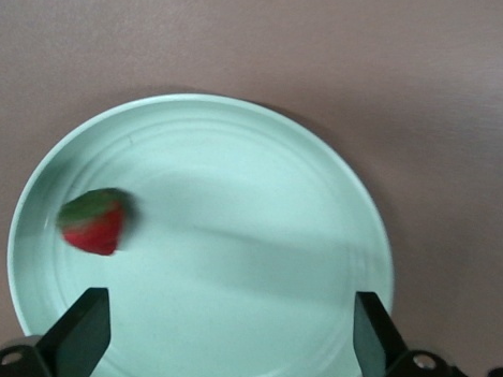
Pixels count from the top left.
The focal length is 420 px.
The width across the small red strawberry works out to 3.2 cm.
From the viewpoint of this photo, the pale mint-green plate is 23.2 cm away.
